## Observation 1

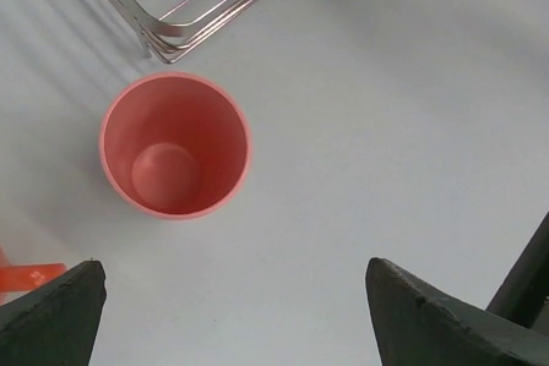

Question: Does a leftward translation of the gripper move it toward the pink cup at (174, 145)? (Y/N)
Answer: Y

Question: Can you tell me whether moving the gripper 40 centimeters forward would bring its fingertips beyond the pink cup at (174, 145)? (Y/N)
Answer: Y

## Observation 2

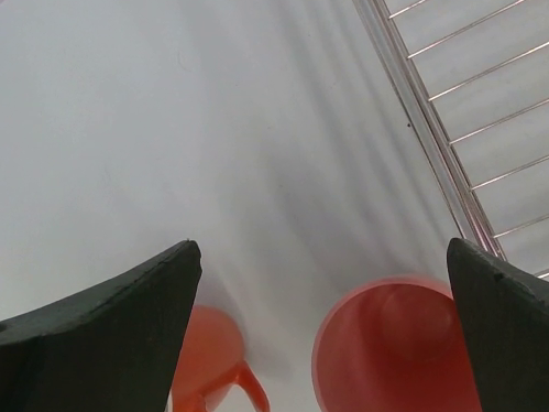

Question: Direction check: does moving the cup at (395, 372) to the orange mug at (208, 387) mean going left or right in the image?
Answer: left

